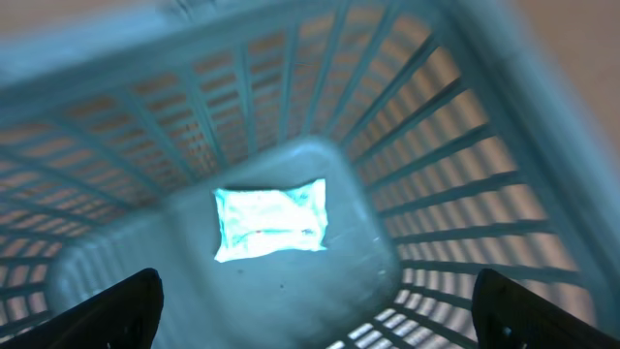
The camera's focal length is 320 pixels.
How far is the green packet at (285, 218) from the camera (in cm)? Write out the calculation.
True size ≈ 12.3 cm
Edges: (220, 225), (326, 215)
Size in the image = sqrt((326 - 220)^2 + (225 - 215)^2) = 106 px
Distance from the camera = focal length * true size / size in the image = 320 * 12.3 / 106 = 37.1 cm
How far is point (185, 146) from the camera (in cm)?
27.3
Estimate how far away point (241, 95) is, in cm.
23.9
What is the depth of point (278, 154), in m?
0.393
